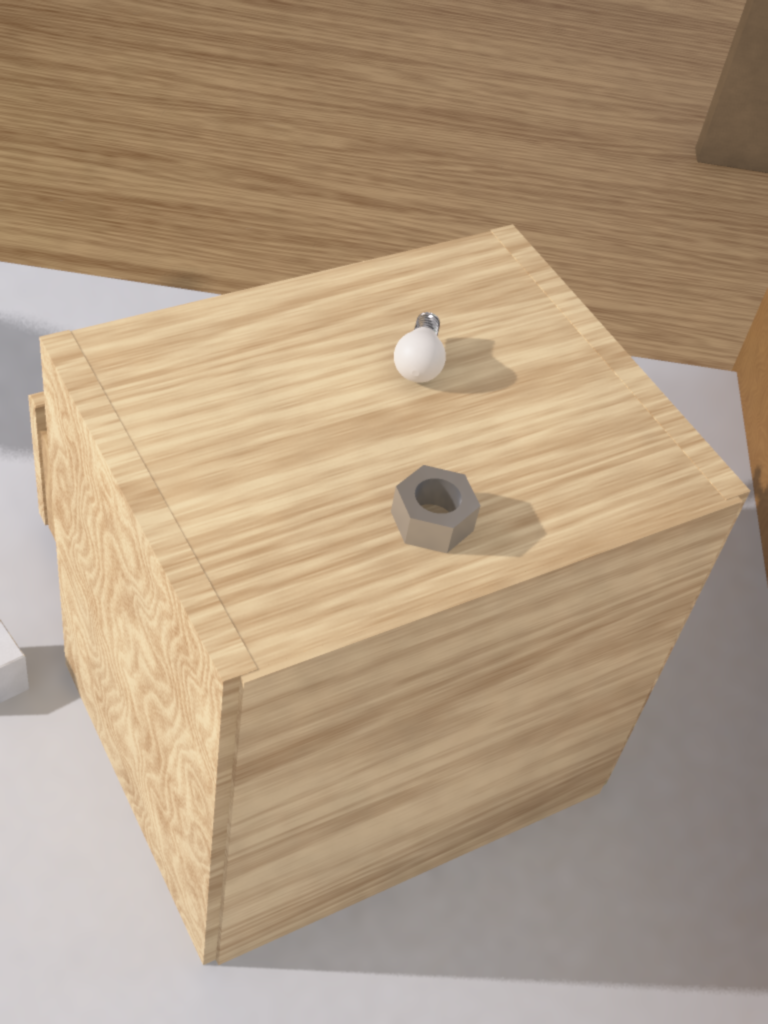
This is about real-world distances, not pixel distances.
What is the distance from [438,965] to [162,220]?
6.020 ft

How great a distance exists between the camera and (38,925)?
72.4 cm

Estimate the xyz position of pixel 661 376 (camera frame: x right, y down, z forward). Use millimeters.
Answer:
(221, -108, 1084)

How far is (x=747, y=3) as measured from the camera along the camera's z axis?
2.481 metres

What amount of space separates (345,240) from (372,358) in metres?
1.780

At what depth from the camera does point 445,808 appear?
28.30 inches

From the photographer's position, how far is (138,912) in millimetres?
736

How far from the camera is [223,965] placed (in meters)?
0.723

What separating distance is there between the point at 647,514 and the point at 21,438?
1.666 ft

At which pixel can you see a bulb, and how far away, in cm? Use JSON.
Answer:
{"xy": [421, 350], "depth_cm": 63.1}

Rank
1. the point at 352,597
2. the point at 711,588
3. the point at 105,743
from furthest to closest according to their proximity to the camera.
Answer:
the point at 711,588 > the point at 105,743 > the point at 352,597

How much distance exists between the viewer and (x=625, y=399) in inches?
25.98

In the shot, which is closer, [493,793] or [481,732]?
[481,732]

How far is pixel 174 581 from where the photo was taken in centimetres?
55.1

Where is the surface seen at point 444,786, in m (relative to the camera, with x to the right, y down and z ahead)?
(0.031, 0.141, 0.696)

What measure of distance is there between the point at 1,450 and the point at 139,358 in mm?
344

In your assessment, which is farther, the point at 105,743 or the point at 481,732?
the point at 105,743

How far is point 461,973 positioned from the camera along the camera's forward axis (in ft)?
2.418
